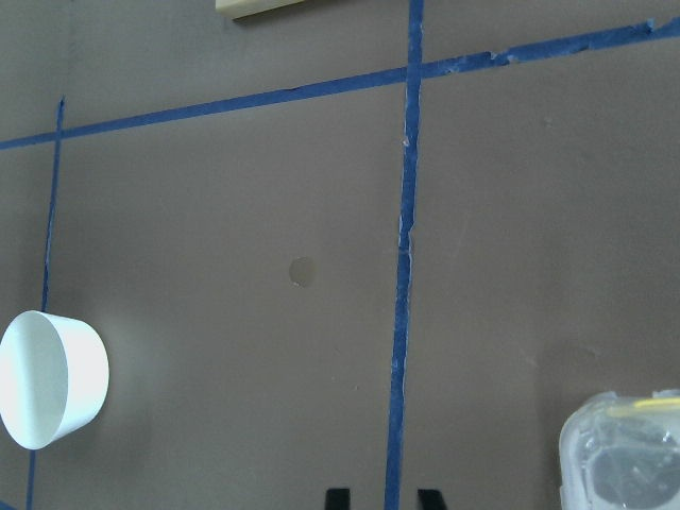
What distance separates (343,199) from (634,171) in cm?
17.3

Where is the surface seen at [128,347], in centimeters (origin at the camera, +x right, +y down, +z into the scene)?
(-19.3, 8.6, 44.4)

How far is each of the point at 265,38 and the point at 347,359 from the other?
25.4cm

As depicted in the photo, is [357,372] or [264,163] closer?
[357,372]

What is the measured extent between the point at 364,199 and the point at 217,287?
5.75 inches

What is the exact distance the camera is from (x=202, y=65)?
1.372 ft

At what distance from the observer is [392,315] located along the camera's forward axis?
31.5cm

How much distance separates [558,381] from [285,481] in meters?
0.200

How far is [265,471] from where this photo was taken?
358 millimetres

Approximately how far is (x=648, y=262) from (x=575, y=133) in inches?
3.07

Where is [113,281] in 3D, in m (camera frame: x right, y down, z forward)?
(-0.214, 0.026, 0.461)

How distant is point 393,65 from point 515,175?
113mm

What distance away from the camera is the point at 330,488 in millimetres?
330

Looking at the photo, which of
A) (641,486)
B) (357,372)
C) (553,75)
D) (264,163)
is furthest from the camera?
(264,163)

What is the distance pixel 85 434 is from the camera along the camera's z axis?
46.7 centimetres

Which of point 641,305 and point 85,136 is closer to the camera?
point 641,305

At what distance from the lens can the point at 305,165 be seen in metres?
0.357

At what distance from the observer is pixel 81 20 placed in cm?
51.6

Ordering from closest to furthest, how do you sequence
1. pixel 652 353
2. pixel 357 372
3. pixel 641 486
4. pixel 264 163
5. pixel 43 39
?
1. pixel 641 486
2. pixel 652 353
3. pixel 357 372
4. pixel 264 163
5. pixel 43 39

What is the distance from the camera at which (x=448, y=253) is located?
0.980 ft

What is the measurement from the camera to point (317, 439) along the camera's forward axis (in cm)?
33.7

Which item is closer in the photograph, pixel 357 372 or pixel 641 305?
pixel 641 305

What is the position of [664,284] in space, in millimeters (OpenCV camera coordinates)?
(160, 15, 242)
